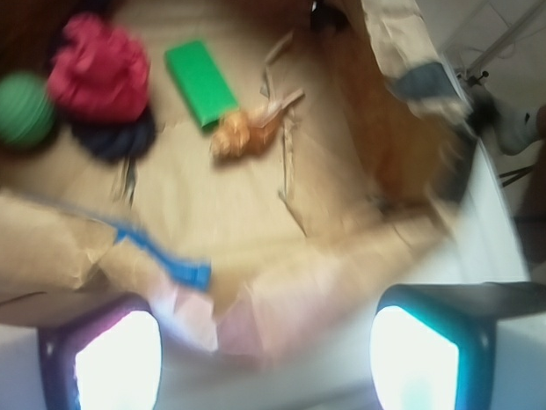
Query: Please tell me the depth of the surface at (138,226) as seen from the camera.
Options: 80 mm | 172 mm | 37 mm
Result: 172 mm
Query: Report the depth value at the surface at (206,206).
Options: 184 mm | 272 mm
Result: 184 mm
Query: Please compare the surface at (473,232) and the surface at (68,147) and say which is nearer to the camera.
Options: the surface at (68,147) | the surface at (473,232)
Result: the surface at (68,147)
Query: How far is the surface at (238,276) from where the picture was taken?
Options: 322 mm | 99 mm | 178 mm | 55 mm
Result: 178 mm
Query: From this vantage point, how far off is the surface at (333,10)?
Options: 584 mm | 276 mm | 402 mm | 190 mm
Result: 190 mm
Query: For this image, determine the depth of the surface at (244,106).
Options: 347 mm | 203 mm
Result: 203 mm
